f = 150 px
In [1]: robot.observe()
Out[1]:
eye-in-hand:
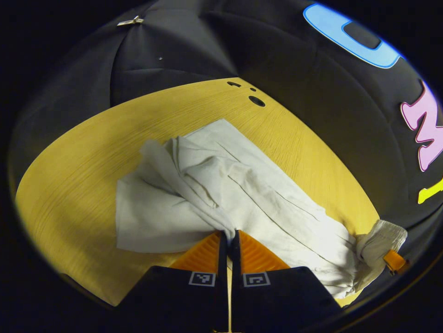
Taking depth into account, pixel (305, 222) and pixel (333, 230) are 9.8 cm apart.
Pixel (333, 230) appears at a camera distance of 19.9 cm.
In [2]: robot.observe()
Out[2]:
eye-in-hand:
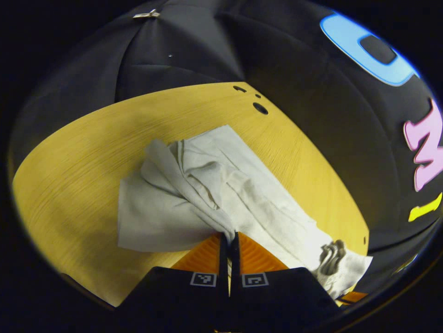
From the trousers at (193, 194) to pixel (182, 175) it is 2.5 cm.
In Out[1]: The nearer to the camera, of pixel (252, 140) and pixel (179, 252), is pixel (179, 252).
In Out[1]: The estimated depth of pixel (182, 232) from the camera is 12.1 cm.
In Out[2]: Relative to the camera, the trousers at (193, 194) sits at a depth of 14.4 cm.
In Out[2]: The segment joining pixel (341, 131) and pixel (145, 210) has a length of 55.2 cm.
